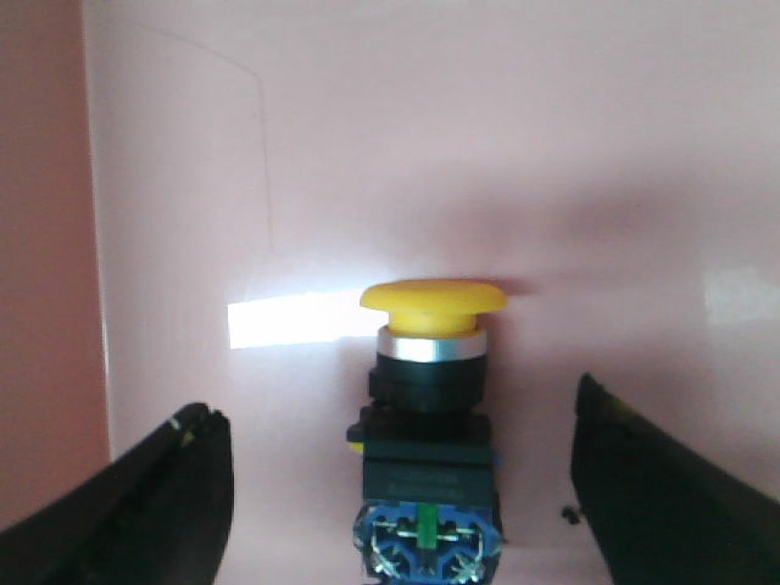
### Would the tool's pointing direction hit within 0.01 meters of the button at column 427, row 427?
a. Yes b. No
b. No

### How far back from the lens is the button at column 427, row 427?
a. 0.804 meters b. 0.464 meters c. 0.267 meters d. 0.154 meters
d. 0.154 meters

